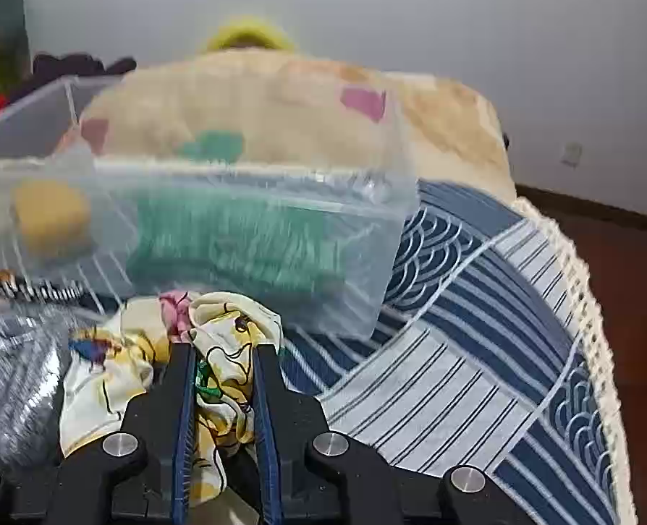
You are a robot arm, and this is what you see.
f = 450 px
1. From the camera, how far is the grey knit located at 6,387 in centimeters?
approx. 12.3 centimetres
2. Check the photo: how much farther is the cream blanket located at 303,112 than the floral cloth scrunchie located at 223,333 in centimeters?
approx. 50.6 centimetres
3. Given the surface at 318,104 and the surface at 166,425, return the one farther from the camera.
the surface at 318,104
4. Find out if the surface at 494,101 is farther than 400 centimetres from the camera
Reply YES or NO.
NO
5. How far does the camera sit from the surface at 442,24 in centimeters?
approx. 132.0 centimetres
